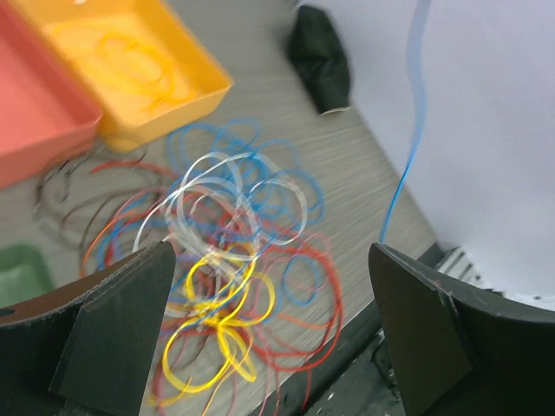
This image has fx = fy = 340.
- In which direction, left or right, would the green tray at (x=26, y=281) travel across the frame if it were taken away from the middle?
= left
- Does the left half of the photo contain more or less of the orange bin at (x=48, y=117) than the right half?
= more
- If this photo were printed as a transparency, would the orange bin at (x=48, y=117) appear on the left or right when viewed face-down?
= right
